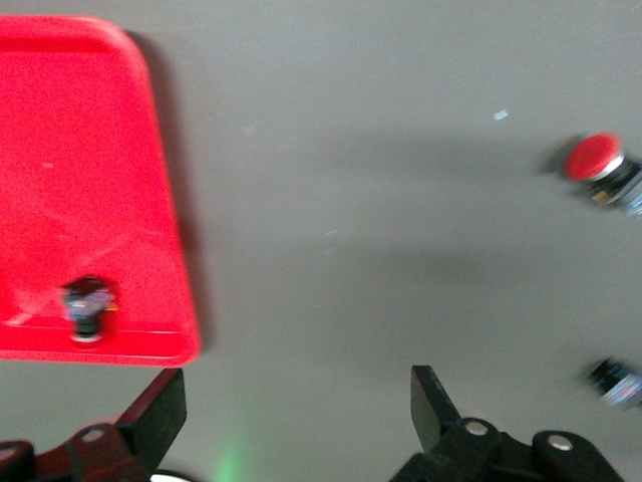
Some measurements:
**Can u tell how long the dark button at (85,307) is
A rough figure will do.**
approximately 7 centimetres

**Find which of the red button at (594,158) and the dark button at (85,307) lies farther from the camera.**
the dark button

